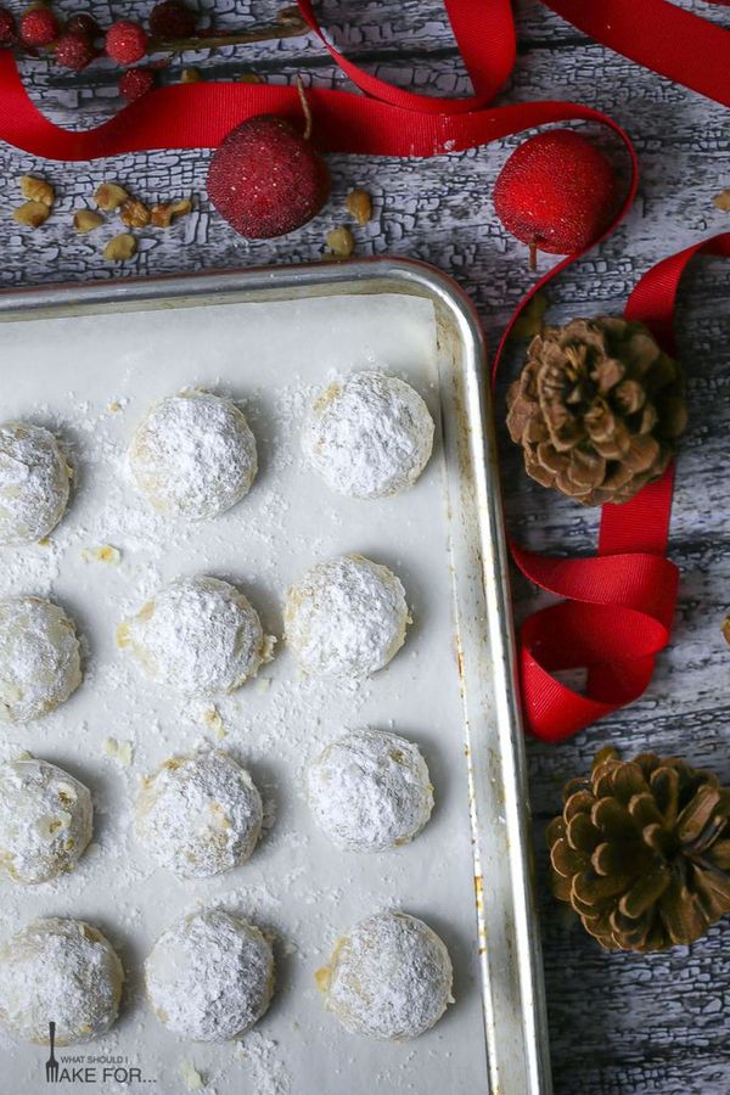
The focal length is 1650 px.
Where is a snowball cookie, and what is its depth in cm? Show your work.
Location: (197, 636)
Edge pixels: (118, 628), (269, 644)
Span in pixels = sqrt((269 - 118)^2 + (644 - 628)^2) = 152 px
Physical span ≈ 4.0 cm
Distance = focal length * physical span / span in pixels = 1650 * 4.0 / 152 = 43.4 cm
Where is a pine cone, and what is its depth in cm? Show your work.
Location: (597, 410)
Edge pixels: (588, 505), (605, 315)
Span in pixels = sqrt((605 - 588)^2 + (505 - 315)^2) = 191 px
Physical span ≈ 4.7 cm
Distance = focal length * physical span / span in pixels = 1650 * 4.7 / 191 = 40.6 cm
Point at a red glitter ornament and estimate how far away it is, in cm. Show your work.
Location: (268, 177)
Edge pixels: (246, 236), (301, 89)
Span in pixels = sqrt((301 - 246)^2 + (236 - 89)^2) = 157 px
Physical span ≈ 4.0 cm
Distance = focal length * physical span / span in pixels = 1650 * 4.0 / 157 = 42.0 cm
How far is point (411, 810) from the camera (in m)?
0.43
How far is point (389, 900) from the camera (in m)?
0.44
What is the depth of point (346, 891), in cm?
44.2
